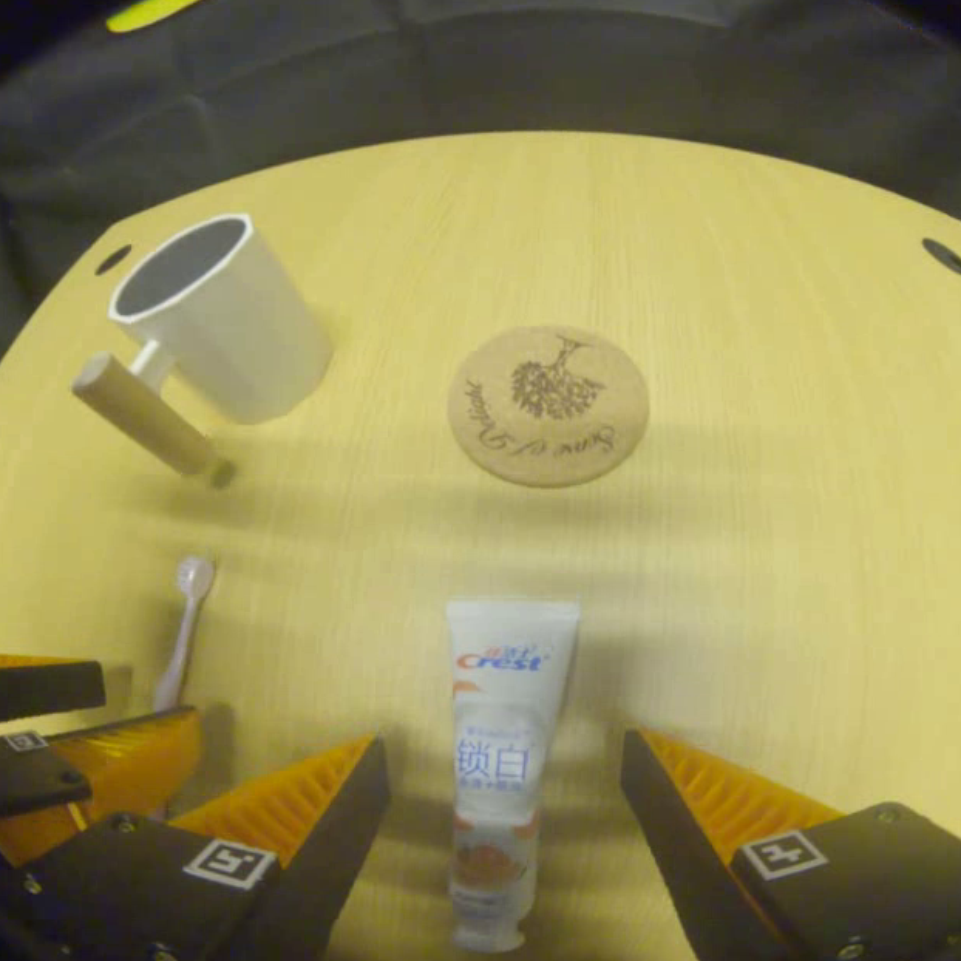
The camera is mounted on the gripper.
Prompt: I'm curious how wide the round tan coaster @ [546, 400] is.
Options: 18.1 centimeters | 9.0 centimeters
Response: 9.0 centimeters

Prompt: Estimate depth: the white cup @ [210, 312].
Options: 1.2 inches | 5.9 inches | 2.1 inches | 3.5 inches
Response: 5.9 inches

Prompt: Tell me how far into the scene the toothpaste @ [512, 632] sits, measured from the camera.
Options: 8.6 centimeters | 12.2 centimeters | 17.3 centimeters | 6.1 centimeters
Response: 17.3 centimeters

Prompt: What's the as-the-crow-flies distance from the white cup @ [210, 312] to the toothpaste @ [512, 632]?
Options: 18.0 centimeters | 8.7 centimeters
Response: 18.0 centimeters

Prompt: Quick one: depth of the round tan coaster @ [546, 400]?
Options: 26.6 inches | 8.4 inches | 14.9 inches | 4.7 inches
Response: 8.4 inches

